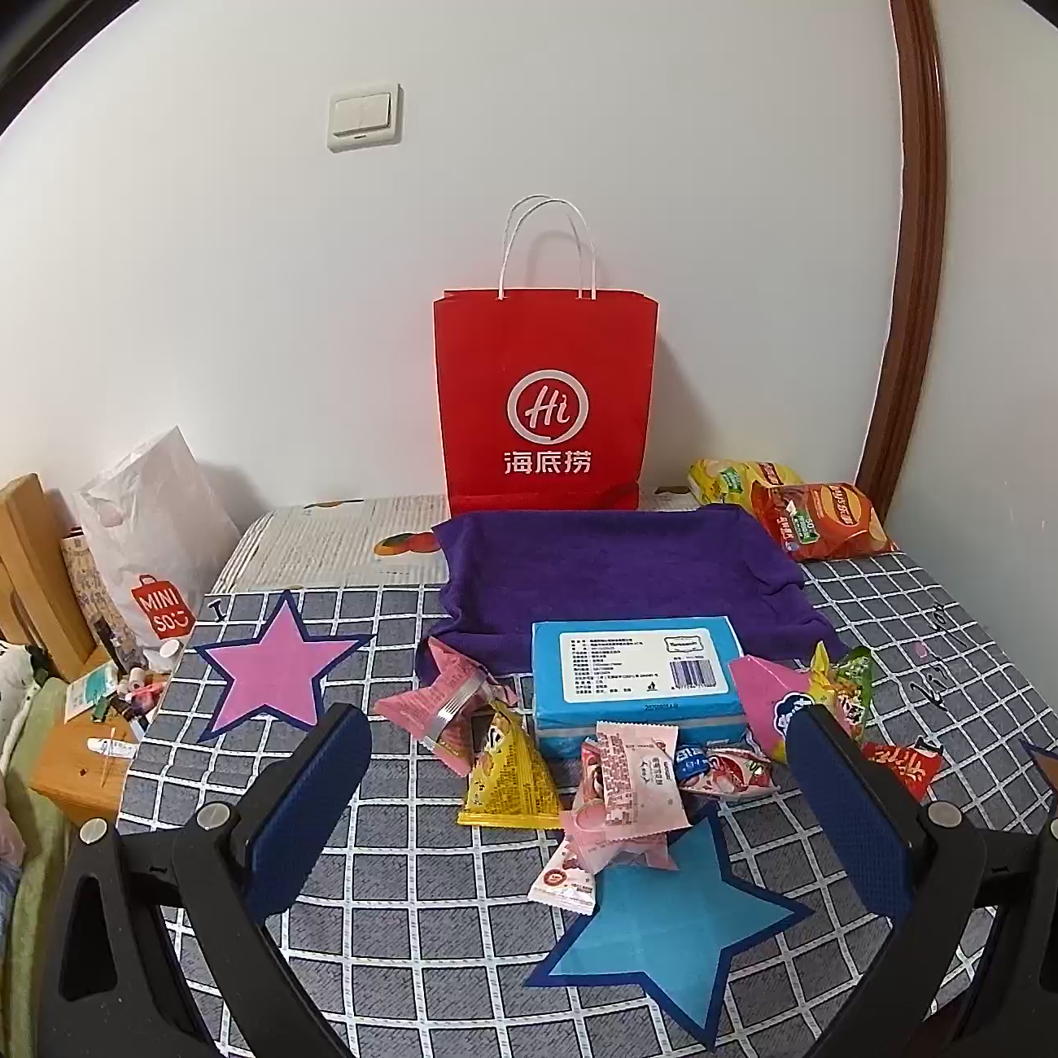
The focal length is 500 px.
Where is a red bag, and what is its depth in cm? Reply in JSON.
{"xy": [545, 376], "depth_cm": 48.3}
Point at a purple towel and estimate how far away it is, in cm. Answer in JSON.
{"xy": [518, 567], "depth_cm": 52.2}
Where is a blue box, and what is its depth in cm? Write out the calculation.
Position in the image: (662, 670)
Edges: (534, 690), (733, 684)
Apparent span = sqrt((733 - 534)**2 + (690 - 684)**2) = 199 px
Actual span ~ 13.9 cm
Distance = focal length * actual span / apparent span = 500 * 13.9 / 199 = 34.9 cm
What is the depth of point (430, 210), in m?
0.46
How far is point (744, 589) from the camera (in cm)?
51.2
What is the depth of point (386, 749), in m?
0.33
